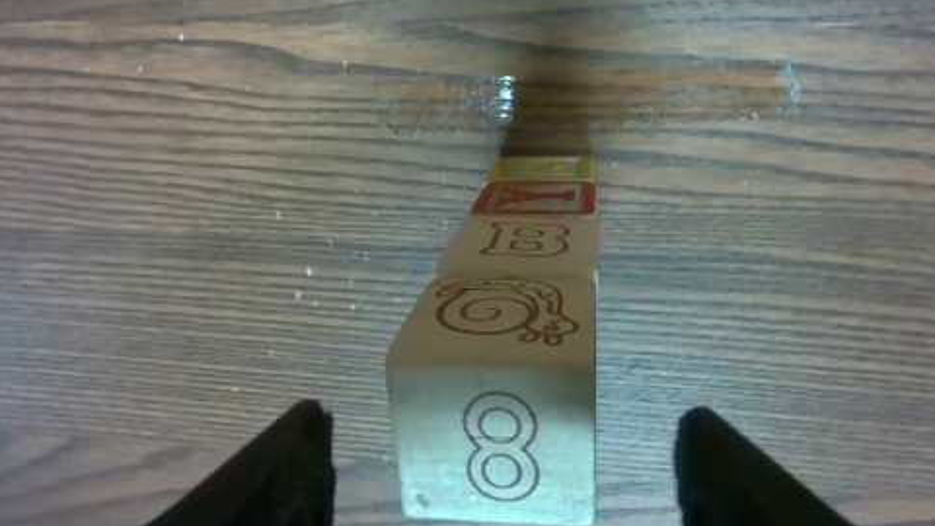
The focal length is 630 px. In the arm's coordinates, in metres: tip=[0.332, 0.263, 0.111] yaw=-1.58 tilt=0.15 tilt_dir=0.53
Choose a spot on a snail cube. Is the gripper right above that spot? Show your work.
Snail cube: pixel (493, 345)
Spot straight below the gripper: (519, 437)
Offset right in the image ≈ -0.004 m
Offset up in the image ≈ 0.015 m
Image right, in the arm's axes = (cos(yaw), sin(yaw)) = (cos(-1.58), sin(-1.58)) = (-0.009, -1.000)
Image up, in the arm's axes = (-sin(yaw), cos(yaw)) = (1.000, -0.009)
Move = offset right · image right + offset up · image up = -0.004 · (-0.009, -1.000) + 0.015 · (1.000, -0.009) = (0.015, 0.004) m
New position = tip + move = (0.332, 0.263) + (0.015, 0.004) = (0.347, 0.267) m
Distance to move = √(0.015² + 0.004²) = 0.016 m
Lined up (within 0.02 m)? 0.016 < 0.02, so yes
